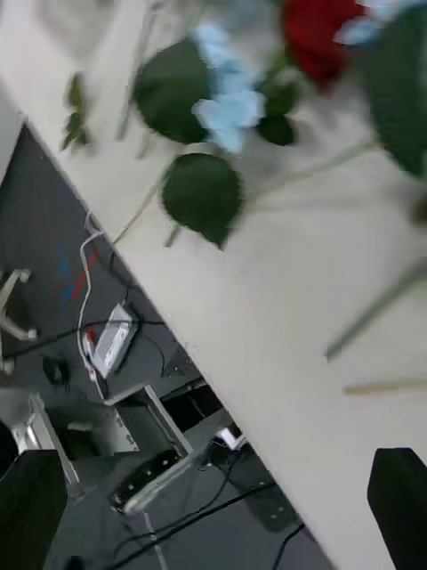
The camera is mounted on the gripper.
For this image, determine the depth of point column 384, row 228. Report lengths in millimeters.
292
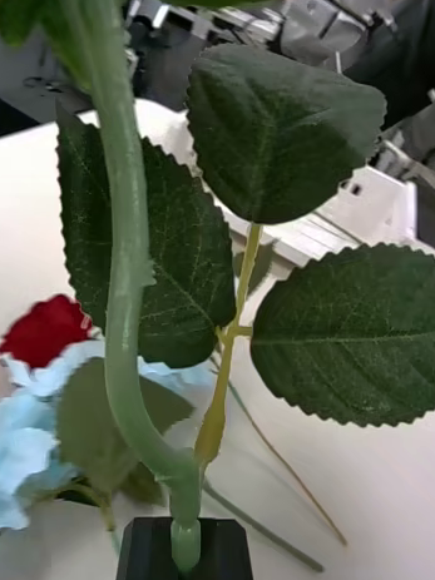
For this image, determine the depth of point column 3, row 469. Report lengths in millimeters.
271
